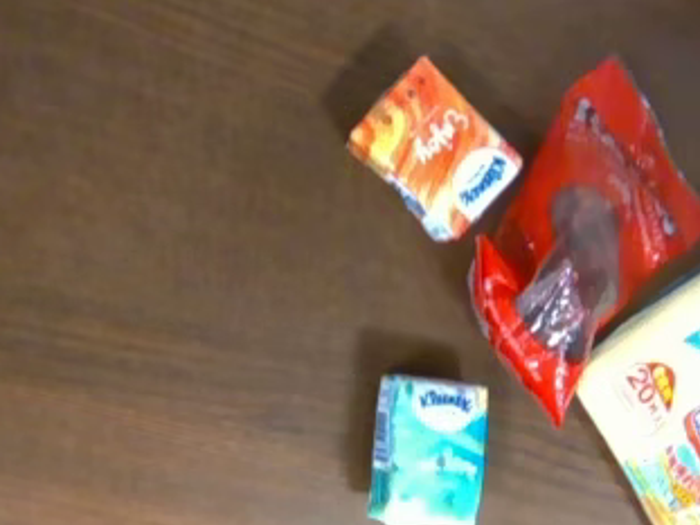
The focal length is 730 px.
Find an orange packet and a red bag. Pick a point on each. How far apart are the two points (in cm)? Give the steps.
Orange packet: at (424, 140), depth ~ 35.1 cm
Red bag: at (604, 219), depth ~ 36.6 cm
Offset across the image ~ 10.0 cm
Depth offset = 36.6 - 35.1 = 1.5 cm
Straight-line distance = sqrt(offset across the image**2 + depth offset**2) = sqrt(10.0**2 + 1.5**2) = 10.1 cm
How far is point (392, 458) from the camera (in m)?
0.365
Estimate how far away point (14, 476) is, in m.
0.359
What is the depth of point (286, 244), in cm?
37.3
